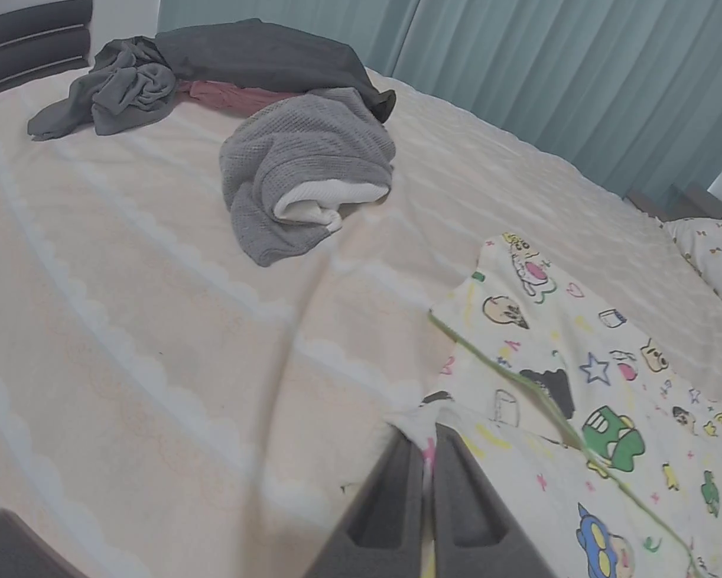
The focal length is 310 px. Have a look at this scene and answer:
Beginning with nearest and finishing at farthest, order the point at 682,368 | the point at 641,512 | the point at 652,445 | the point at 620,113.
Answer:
the point at 641,512, the point at 652,445, the point at 682,368, the point at 620,113

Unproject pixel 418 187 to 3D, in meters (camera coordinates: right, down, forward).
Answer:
(0.071, -0.133, 0.379)

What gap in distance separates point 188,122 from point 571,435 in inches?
20.88

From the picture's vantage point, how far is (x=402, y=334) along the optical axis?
0.664 feet

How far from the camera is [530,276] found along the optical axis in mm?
249

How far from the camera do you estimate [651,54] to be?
68.7cm

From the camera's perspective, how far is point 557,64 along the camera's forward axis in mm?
919

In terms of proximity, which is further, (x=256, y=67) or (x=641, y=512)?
(x=256, y=67)

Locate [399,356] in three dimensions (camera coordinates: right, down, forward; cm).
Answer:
(2.3, 4.3, 19.0)

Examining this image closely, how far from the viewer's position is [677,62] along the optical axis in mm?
639

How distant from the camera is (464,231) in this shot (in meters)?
0.33

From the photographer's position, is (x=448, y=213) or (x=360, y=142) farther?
(x=448, y=213)

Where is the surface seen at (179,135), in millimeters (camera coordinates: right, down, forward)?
(-229, -179, 329)

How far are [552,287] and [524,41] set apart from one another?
1.34m

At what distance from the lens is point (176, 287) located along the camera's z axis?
193mm

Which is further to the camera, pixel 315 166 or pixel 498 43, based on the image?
pixel 498 43

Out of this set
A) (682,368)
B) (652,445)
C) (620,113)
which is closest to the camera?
(652,445)

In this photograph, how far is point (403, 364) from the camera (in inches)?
7.35

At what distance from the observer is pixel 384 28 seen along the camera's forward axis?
1080 millimetres

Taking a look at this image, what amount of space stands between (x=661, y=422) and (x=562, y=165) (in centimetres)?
99.9

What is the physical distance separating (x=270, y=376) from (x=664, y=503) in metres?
0.26

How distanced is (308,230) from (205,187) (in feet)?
0.39

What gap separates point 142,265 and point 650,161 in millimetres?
1804
